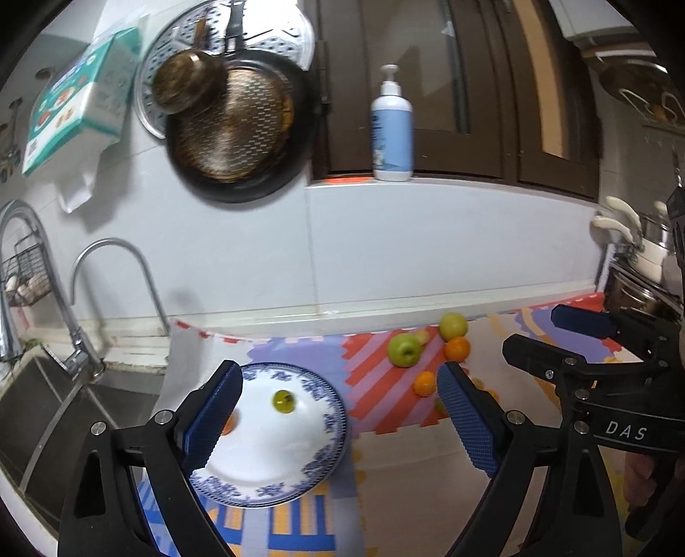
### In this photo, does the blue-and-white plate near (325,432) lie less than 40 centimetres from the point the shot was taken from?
yes

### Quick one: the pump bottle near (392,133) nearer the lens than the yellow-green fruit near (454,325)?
yes

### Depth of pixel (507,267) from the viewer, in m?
0.419 metres

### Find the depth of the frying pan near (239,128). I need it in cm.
25.9 centimetres

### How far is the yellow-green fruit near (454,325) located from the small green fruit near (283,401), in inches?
10.9 inches

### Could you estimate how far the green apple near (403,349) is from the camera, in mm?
347 millimetres

